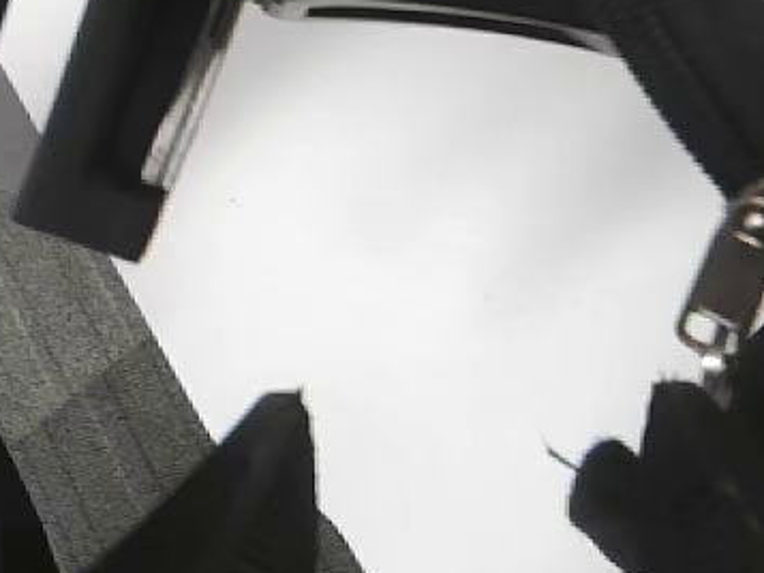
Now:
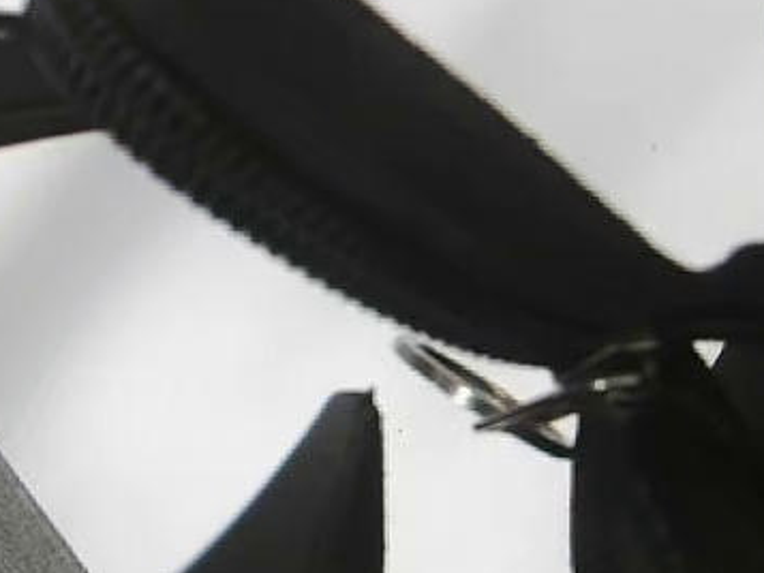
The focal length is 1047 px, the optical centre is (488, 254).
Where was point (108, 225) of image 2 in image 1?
[237, 57]
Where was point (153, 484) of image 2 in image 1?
[238, 296]
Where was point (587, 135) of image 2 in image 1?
hidden
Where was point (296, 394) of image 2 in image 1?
[388, 244]
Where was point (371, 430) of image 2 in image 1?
on the gripper
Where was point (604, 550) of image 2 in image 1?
on the gripper
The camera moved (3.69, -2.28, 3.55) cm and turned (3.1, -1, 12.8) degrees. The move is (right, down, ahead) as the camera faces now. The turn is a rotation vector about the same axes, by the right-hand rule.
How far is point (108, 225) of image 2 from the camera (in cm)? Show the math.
Match in image 1: (237, 57)
Lens distortion: small
With the camera's turn undone = (237, 57) rotated by (-3.1, 1, -12.8) degrees = (227, 173)
Parallax in x = 227 - 108 = 119 px
Pixels from centre = 227 - 488 = -261 px
Depth = (focal length · move right - pixels from centre · move ahead) / parallax = (1047 · 3.69 - (-261) · 3.55) / 119 = (3863.43 - (-926.55)) / 119 = 4789.98 / 119 = 40.3 cm
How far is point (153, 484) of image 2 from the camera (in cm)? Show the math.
Match in image 1: (238, 296)
Lens distortion: small
With the camera's turn undone = (238, 296) rotated by (-3.1, 1, -12.8) degrees = (278, 405)
Parallax in x = 278 - 153 = 125 px
Pixels from centre = 278 - 488 = -210 px
Depth = (focal length · move right - pixels from centre · move ahead) / parallax = (1047 · 3.69 - (-210) · 3.55) / 125 = (3863.43 - (-745.5)) / 125 = 4608.93 / 125 = 36.9 cm
